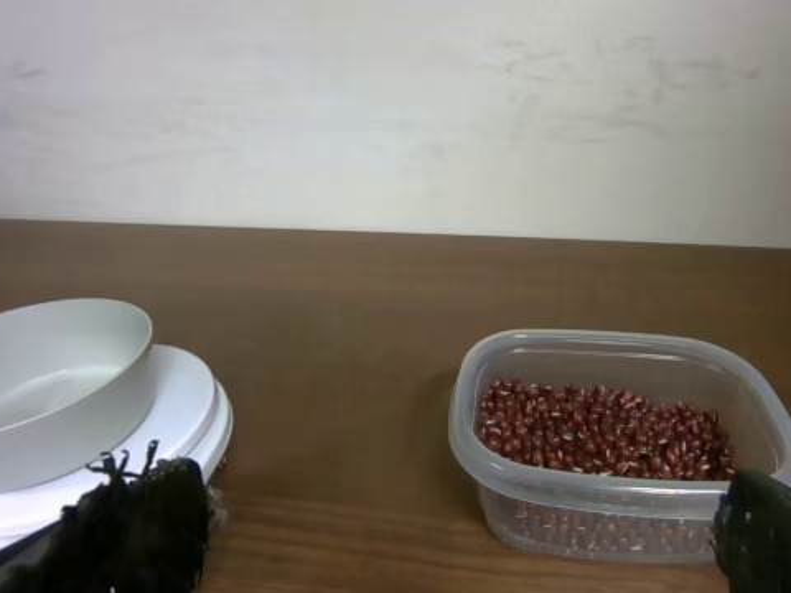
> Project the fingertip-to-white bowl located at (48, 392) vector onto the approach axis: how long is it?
18.9 cm along the approach axis.
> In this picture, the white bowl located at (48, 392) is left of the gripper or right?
Pretty sure it's left.
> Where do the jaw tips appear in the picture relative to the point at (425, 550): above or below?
The jaw tips appear above the point at (425, 550) in the picture.
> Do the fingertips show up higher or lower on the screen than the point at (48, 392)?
In the photo, the fingertips appear lower than the point at (48, 392).
